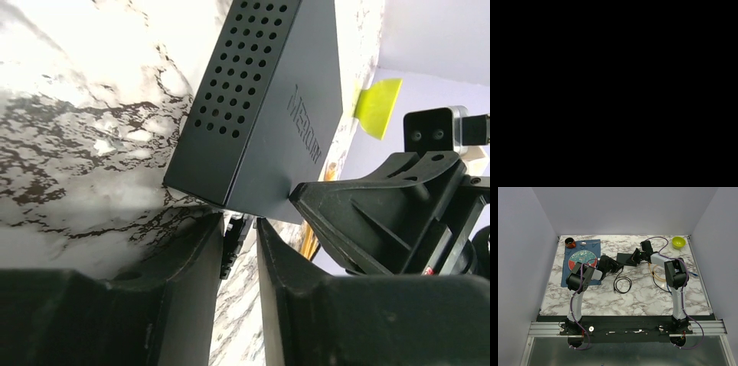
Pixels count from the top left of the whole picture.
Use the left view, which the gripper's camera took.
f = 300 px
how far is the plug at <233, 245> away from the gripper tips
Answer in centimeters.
1.1 centimetres

